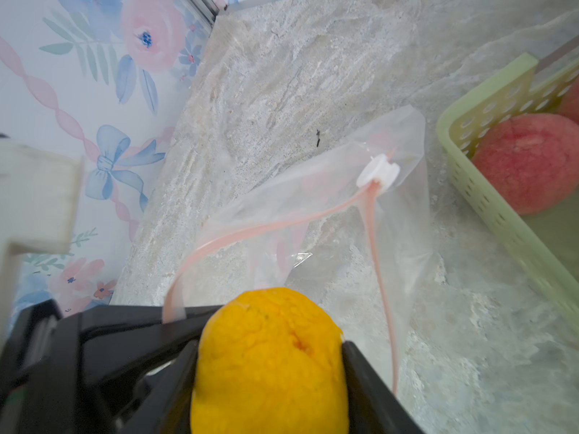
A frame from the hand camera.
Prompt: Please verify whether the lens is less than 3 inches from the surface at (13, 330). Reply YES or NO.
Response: NO

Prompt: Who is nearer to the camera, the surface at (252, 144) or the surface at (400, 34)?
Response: The surface at (400, 34)

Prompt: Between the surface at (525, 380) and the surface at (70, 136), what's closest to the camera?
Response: The surface at (525, 380)

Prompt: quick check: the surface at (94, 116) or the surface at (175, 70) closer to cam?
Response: The surface at (94, 116)

